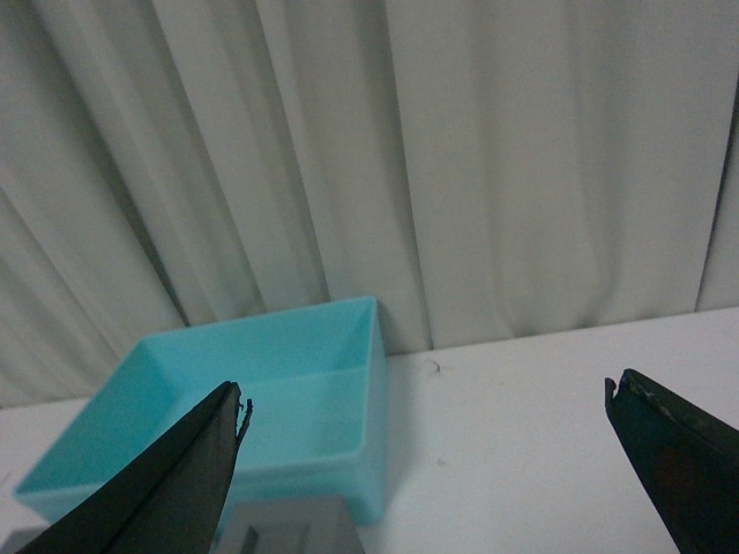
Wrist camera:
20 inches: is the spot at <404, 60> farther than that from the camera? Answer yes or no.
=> No.
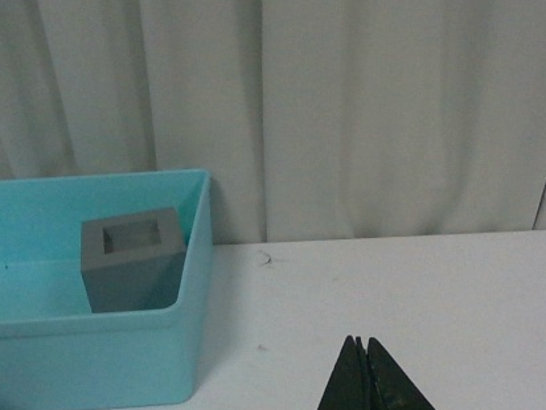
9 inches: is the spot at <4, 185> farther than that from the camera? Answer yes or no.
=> Yes.
